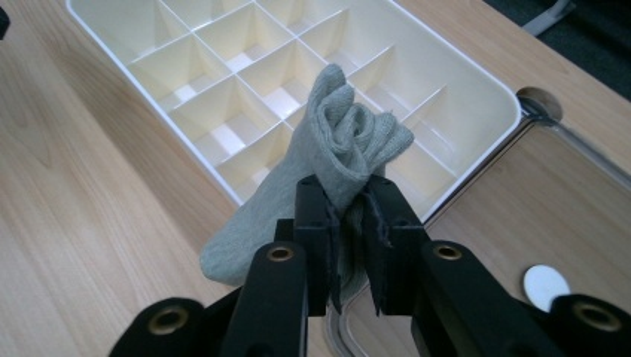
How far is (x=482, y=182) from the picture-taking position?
28.4 cm

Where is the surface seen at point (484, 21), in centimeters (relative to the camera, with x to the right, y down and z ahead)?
(19.7, -18.2, 37.4)

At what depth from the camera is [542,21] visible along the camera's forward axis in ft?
4.384

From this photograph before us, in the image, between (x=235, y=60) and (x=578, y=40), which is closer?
(x=235, y=60)

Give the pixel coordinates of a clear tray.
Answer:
(552, 201)

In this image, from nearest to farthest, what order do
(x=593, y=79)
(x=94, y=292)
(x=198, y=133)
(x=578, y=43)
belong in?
(x=94, y=292)
(x=198, y=133)
(x=593, y=79)
(x=578, y=43)

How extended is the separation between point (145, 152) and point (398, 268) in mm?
258

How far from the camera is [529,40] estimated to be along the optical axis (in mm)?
367

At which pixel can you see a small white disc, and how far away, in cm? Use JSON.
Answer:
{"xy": [545, 287], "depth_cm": 24.8}

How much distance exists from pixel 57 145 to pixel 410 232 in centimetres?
30.9

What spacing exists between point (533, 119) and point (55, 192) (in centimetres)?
43.0

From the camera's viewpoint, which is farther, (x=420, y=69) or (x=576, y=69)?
(x=576, y=69)

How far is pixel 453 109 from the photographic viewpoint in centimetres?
27.4

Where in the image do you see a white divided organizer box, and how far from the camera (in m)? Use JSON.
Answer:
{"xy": [225, 67], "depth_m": 0.257}

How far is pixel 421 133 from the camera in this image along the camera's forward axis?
11.62 inches

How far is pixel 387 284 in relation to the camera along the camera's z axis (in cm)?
7.5

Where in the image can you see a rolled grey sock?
[338,142]

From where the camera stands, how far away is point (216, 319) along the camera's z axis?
62mm

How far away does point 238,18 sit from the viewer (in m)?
0.291

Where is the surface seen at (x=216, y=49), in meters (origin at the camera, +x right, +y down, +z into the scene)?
(-0.090, -0.118, 0.296)

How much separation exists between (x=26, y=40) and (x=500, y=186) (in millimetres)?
464
